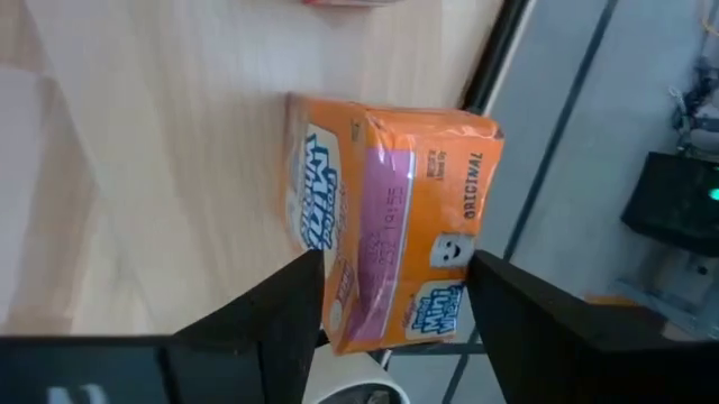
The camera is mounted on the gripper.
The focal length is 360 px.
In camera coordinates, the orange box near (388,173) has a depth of 85 mm.
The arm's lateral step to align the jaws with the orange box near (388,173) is 4 mm to the left.
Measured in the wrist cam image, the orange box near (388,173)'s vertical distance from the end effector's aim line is 33 mm up.
